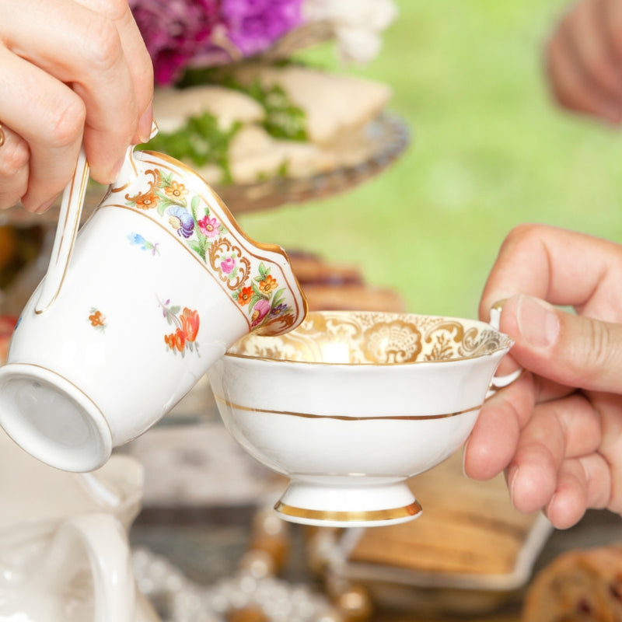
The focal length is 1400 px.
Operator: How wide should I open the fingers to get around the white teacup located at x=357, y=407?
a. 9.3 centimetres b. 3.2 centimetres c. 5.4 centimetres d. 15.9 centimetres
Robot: a
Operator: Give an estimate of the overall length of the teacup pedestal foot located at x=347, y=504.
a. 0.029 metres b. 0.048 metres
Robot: b
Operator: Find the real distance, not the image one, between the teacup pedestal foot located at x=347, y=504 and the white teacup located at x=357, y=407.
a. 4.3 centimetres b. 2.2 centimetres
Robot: a
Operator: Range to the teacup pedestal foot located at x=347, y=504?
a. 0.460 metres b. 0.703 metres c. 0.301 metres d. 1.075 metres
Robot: a
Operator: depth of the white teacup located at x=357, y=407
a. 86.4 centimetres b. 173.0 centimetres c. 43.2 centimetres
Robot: c
